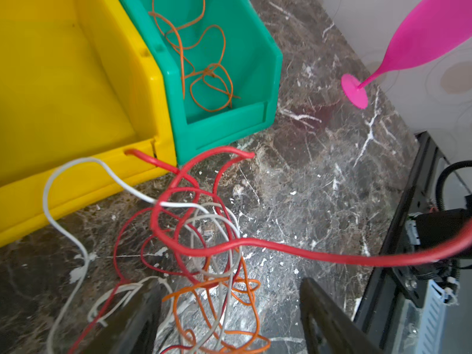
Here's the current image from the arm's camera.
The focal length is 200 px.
Does the yellow bin seen at (26, 92) lie left or right of the jaws?
Horizontally, the yellow bin seen at (26, 92) is offset from the gripper to the left.

Report the green bin seen at (226, 132)'s offset above or below the gripper's aim line in the gripper's frame.
Seen from the wrist camera, the green bin seen at (226, 132) sits off the gripper axis vertically, at 4.0 centimetres up.

How far is the green bin seen at (226, 132) laterally from where the fingertips are?
Laterally, the green bin seen at (226, 132) lies away from the gripper tips by 0.4 centimetres to the left.

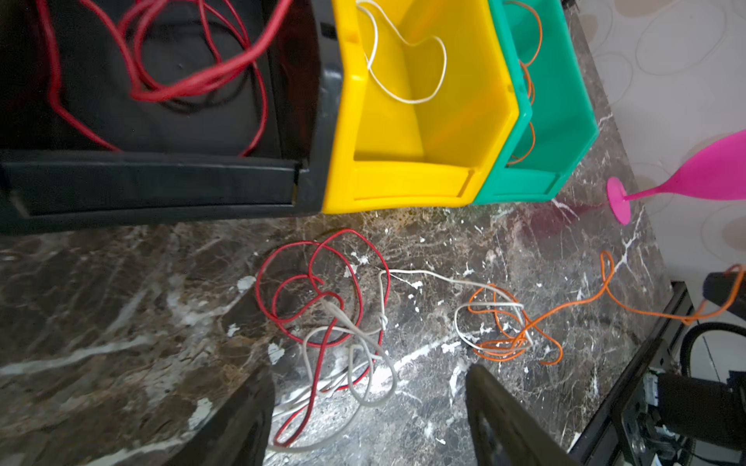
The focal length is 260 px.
Does the black bin seen at (161, 178) lie left or right of the jaws?
Horizontally, the black bin seen at (161, 178) is offset from the gripper to the left.

Report the black bin seen at (161, 178)'s offset above or below the gripper's aim line in the gripper's frame.
Seen from the wrist camera, the black bin seen at (161, 178) sits off the gripper axis vertically, at 6.0 centimetres up.

How far is the green bin seen at (525, 189) laterally from where the fingertips are?
Laterally, the green bin seen at (525, 189) lies away from the gripper tips by 13.6 centimetres to the right.

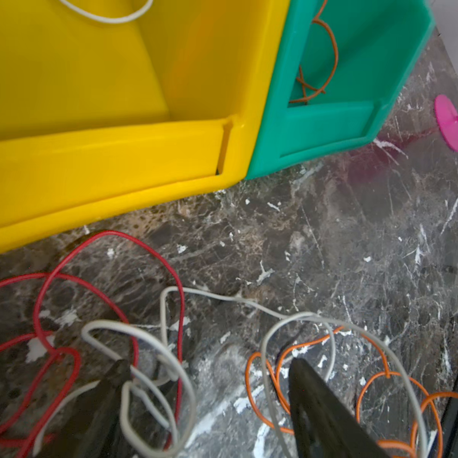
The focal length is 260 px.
Does the yellow bin seen at (44, 174) lie left or right of the jaws?
Horizontally, the yellow bin seen at (44, 174) is offset from the gripper to the left.

Report the green bin seen at (323, 130)'s offset above or below the gripper's aim line in the gripper's frame.
Seen from the wrist camera, the green bin seen at (323, 130) sits off the gripper axis vertically, at 7.0 centimetres up.

How far is the green bin seen at (323, 130) laterally from where the fingertips are?
Laterally, the green bin seen at (323, 130) lies away from the gripper tips by 6.1 centimetres to the right.

